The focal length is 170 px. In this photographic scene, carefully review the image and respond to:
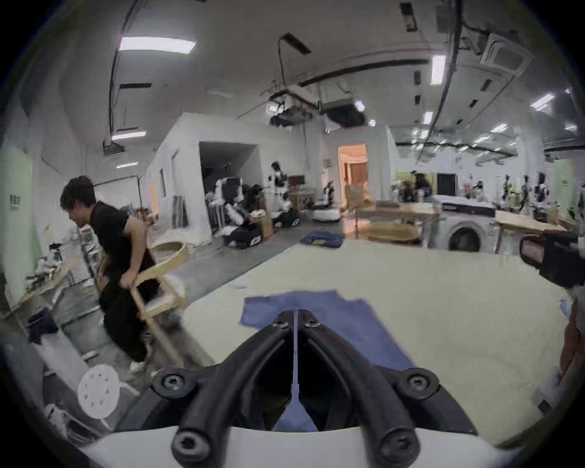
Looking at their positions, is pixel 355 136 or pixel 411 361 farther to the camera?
pixel 355 136

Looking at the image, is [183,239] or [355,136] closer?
[183,239]

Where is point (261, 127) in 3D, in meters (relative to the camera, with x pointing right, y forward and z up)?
(-0.958, 4.624, 3.283)

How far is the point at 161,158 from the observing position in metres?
4.07

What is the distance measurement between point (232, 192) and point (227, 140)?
196.3 centimetres

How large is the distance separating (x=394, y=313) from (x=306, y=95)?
15.954 ft

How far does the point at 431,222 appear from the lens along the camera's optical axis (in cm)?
136.7

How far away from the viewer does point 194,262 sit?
2609mm

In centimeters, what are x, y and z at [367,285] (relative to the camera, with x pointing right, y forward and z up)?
(30.7, 65.0, -21.1)

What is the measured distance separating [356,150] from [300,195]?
10.298ft

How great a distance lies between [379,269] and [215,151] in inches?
199.94

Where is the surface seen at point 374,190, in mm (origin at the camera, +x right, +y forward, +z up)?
(2959, 5740, 1596)

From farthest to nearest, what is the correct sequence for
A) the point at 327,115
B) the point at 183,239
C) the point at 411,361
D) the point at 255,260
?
the point at 327,115, the point at 183,239, the point at 255,260, the point at 411,361

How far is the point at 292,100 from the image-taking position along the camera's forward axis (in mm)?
4659

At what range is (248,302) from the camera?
0.61 meters

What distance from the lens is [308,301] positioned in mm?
600

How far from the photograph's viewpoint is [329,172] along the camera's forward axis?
6369mm

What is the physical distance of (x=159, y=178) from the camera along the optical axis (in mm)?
4571

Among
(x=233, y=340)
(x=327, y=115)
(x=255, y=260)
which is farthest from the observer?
(x=327, y=115)

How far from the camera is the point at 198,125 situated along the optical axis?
313.1cm

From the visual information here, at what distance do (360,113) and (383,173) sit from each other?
223.6 centimetres

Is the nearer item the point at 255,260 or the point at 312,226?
the point at 255,260

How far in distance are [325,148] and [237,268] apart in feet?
18.53
